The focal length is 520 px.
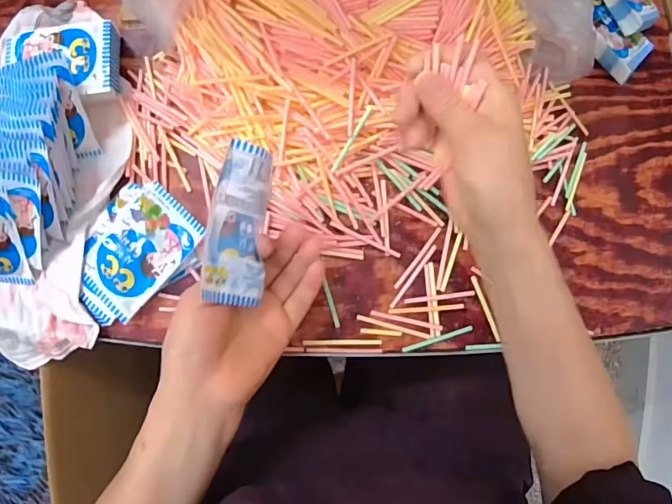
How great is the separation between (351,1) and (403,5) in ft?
0.147

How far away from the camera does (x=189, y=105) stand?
0.416 meters

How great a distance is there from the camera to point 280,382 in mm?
552

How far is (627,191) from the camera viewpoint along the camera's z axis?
18.03 inches

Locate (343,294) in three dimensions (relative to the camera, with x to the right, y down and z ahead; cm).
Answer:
(0.6, 3.5, 42.9)

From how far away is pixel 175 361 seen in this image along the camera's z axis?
31.9cm

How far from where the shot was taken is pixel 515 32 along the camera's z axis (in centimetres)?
43.2

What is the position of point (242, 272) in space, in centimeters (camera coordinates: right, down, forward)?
(-6.1, 1.4, 34.1)

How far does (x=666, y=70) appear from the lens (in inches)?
18.48

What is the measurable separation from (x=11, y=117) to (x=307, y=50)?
24.9 centimetres

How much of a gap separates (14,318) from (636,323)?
57.8 centimetres

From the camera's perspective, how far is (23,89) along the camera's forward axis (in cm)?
34.2

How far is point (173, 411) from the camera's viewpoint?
31.8 centimetres

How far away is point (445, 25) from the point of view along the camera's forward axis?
409 mm

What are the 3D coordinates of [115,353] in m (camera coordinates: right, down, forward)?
(-0.208, 0.103, 0.463)

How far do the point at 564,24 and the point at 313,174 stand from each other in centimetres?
23.3
